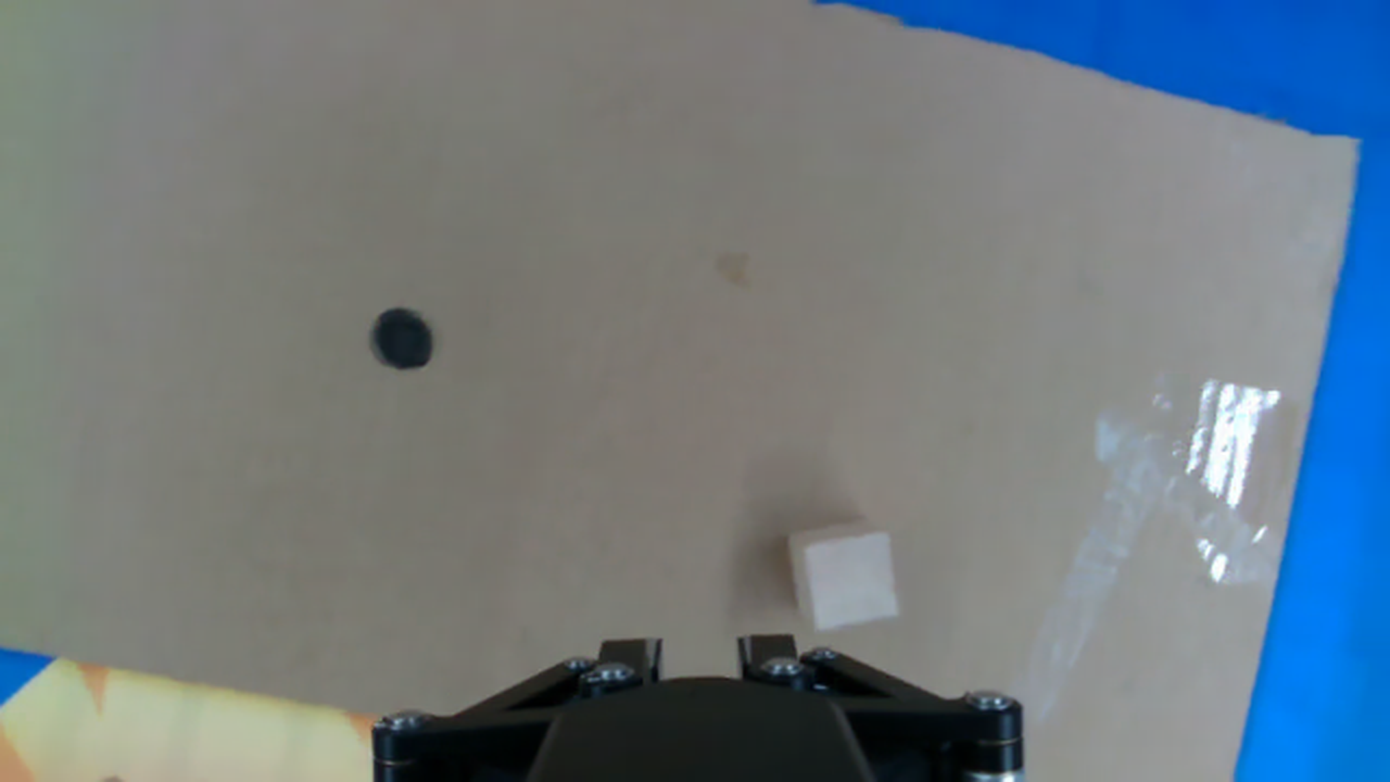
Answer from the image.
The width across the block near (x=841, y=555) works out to 1.4 inches.
